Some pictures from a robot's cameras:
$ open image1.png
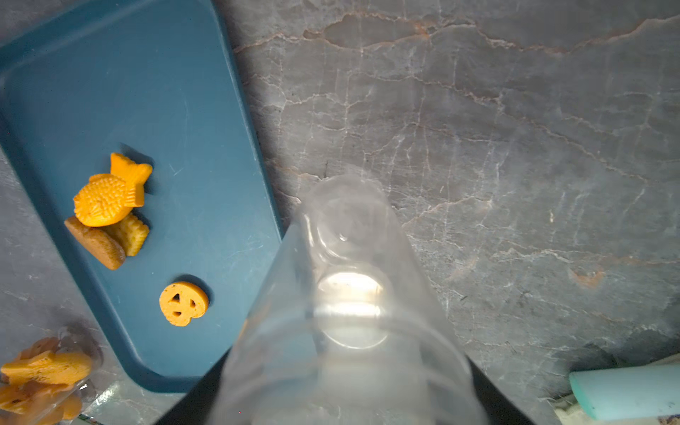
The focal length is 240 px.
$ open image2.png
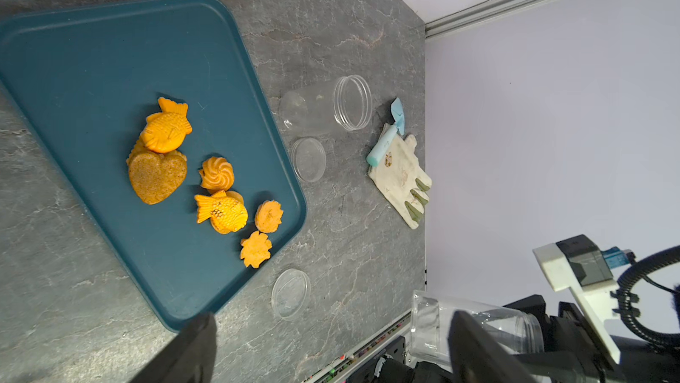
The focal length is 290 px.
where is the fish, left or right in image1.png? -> left
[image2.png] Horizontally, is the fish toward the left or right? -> left
